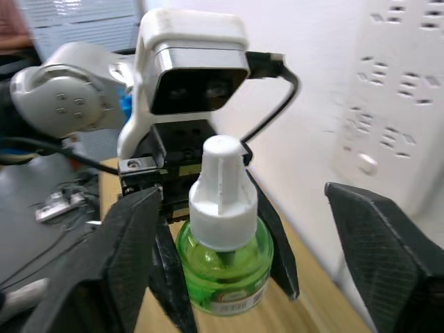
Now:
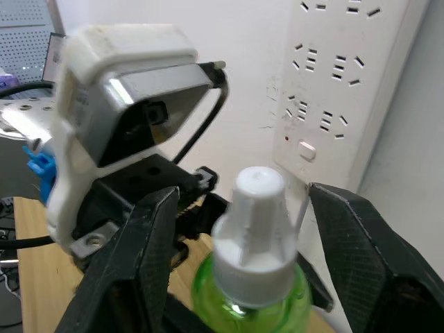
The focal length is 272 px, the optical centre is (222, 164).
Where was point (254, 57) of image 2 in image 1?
[322, 60]
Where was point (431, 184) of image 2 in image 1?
out of view
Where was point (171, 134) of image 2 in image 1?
moved
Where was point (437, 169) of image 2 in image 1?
out of view
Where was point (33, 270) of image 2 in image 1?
hidden
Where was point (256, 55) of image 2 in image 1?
[324, 59]
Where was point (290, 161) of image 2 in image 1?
[348, 171]
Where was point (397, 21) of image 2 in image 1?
out of view
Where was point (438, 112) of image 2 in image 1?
out of view
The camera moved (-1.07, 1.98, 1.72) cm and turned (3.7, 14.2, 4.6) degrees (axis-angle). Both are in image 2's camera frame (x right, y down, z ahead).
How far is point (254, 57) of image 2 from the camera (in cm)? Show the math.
Match in image 1: (322, 60)
Lens distortion: small
Without the rotation = (322, 60) rotated by (-3.7, -14.2, -4.6) degrees = (242, 80)
Shift in y = 80 - 57 = 23 px
Pixels from centre = 80 - 164 = -84 px
Depth = (focal length * move down - pixels from centre * move ahead) / shift = (272 * 1.98 - (-84) * 1.72) / 23 = (538.56 - (-144.48)) / 23 = 683.04 / 23 = 29.7 cm
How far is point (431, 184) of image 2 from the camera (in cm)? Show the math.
Match in image 1: out of view, so can't triangulate
Depth by eye ~ 19.7 cm
